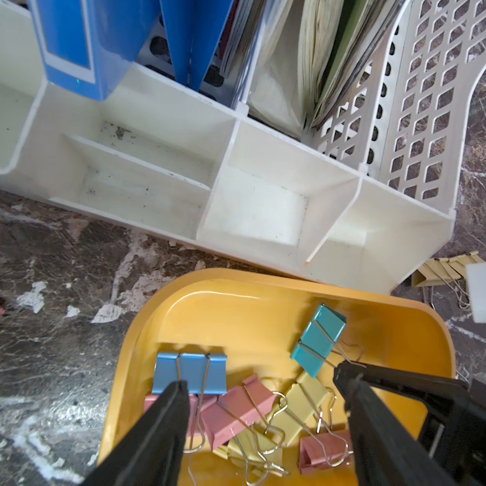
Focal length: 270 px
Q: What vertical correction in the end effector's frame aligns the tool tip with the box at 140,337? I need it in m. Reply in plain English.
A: For the arm to point straight at the box at 140,337, its up/down shift in the gripper frame is 0.021 metres down.
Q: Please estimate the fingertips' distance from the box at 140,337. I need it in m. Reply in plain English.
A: The gap between the jaw tips and the box at 140,337 is about 0.086 metres.
